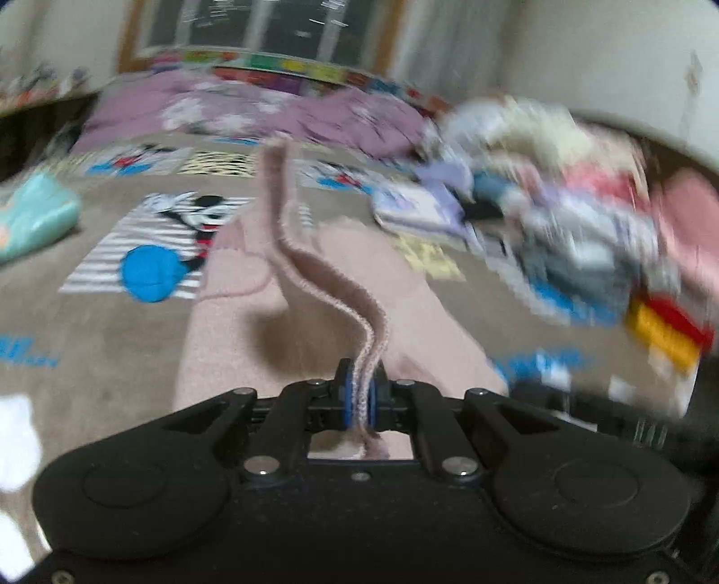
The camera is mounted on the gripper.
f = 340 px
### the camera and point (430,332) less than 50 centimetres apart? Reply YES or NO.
YES.

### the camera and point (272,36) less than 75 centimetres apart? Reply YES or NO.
NO.

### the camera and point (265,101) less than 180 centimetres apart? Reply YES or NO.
YES.

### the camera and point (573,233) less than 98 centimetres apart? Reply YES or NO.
YES.

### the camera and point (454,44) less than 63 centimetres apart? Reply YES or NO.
NO.

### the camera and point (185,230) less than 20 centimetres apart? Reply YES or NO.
NO.

